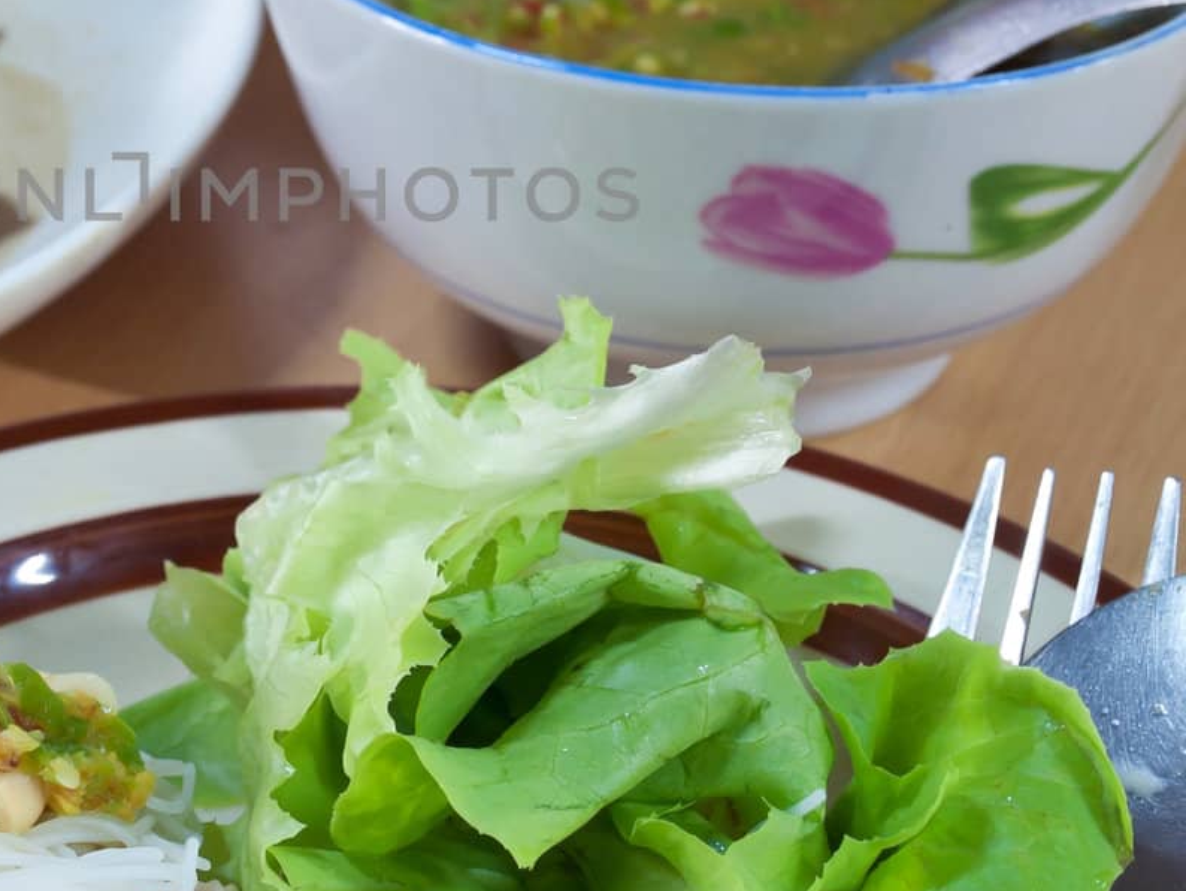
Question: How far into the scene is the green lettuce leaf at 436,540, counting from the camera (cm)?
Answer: 47.5 centimetres

